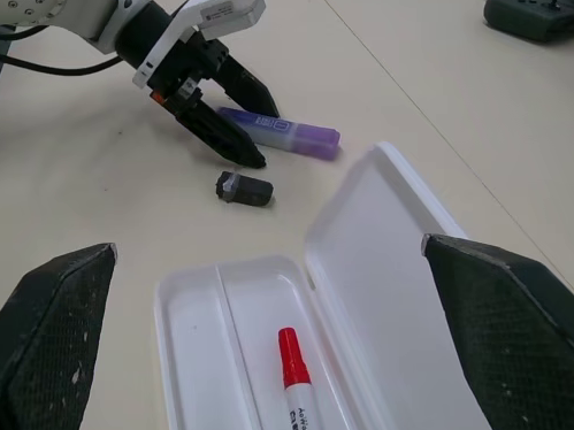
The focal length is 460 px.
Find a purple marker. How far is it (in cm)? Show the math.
Position in the image: (270, 131)
Edge pixels: (274, 148), (280, 120)
Span in the image = √((280 - 274)² + (148 - 120)²) = 29 px
True span ≈ 2.3 cm
Distance = focal length × true span / span in the image = 460 × 2.3 / 29 = 36.5 cm
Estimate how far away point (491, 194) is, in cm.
34.3
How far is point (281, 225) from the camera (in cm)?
31.1
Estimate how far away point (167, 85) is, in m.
0.322
